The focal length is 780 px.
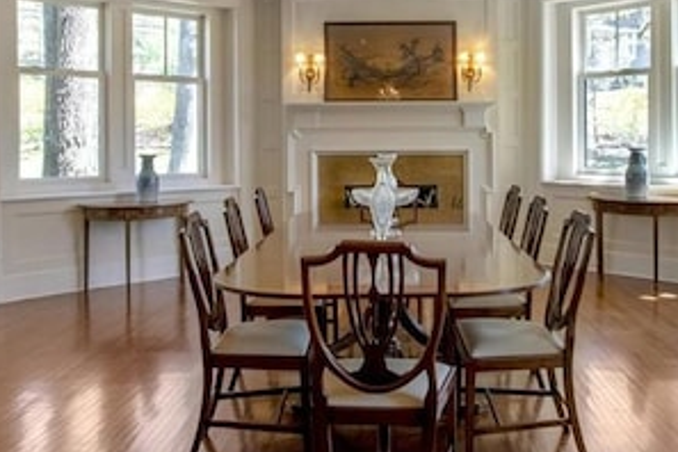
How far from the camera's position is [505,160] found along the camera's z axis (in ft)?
22.6

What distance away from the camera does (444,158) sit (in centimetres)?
688

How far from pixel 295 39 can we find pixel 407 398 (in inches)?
197

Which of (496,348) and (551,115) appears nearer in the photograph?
(496,348)

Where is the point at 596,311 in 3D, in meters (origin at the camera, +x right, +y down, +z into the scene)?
(1.70, 0.55, 5.10)

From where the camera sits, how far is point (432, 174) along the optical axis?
6.90 metres

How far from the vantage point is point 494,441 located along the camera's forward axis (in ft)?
10.1

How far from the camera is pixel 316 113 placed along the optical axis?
6.83m

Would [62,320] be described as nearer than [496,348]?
No

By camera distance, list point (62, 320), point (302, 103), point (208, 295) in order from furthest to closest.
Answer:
point (302, 103) > point (62, 320) > point (208, 295)

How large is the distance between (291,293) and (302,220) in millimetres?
1992

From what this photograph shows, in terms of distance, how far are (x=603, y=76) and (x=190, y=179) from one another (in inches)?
146

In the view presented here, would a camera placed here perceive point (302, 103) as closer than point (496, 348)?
No

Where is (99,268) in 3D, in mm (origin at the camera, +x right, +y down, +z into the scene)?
(-1883, 311, 6377)

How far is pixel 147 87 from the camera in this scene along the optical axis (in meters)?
6.62

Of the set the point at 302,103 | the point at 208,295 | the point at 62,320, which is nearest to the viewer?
the point at 208,295

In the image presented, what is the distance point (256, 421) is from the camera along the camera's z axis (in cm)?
338

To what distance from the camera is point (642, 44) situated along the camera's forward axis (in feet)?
20.5

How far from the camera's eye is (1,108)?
578 cm

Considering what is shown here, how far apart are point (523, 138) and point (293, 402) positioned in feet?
13.7

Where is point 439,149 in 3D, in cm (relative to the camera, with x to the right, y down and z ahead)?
(90, -69, 680)

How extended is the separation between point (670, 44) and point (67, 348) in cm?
493

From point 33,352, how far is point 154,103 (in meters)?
2.79
